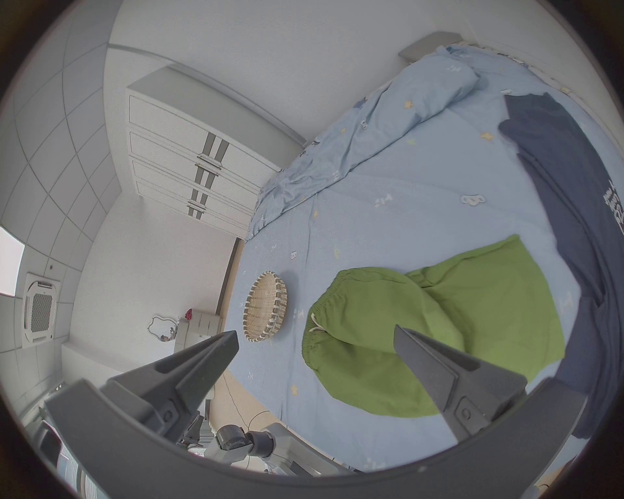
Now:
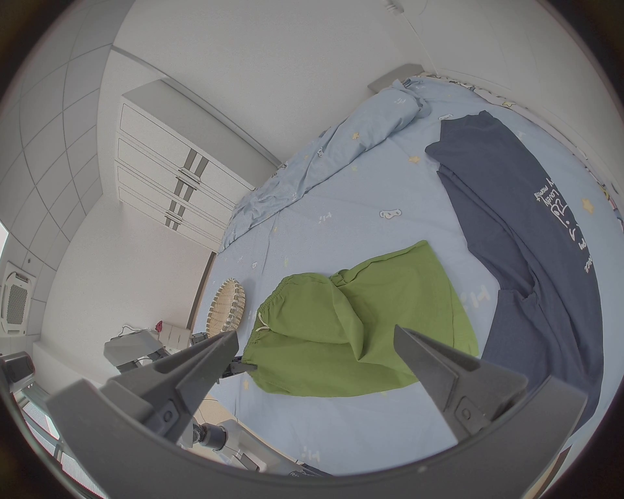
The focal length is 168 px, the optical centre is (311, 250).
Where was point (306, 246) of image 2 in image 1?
[363, 234]
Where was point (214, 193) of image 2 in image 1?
[237, 178]
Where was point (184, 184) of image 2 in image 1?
[205, 171]
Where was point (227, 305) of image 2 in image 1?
[264, 300]
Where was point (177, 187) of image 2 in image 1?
[198, 175]
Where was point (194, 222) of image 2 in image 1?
[218, 209]
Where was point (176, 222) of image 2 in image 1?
[200, 211]
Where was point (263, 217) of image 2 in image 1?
[297, 200]
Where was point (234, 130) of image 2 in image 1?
[253, 109]
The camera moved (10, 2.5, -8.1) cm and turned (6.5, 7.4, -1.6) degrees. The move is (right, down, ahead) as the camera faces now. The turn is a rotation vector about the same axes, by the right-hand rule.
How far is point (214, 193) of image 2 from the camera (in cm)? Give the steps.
Match in image 1: (237, 178)
Lens distortion: too large to triangulate
Depth by eye ≈ 145.4 cm
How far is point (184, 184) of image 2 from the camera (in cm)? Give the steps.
Match in image 1: (205, 171)
Lens distortion: too large to triangulate
Depth by eye ≈ 134.7 cm
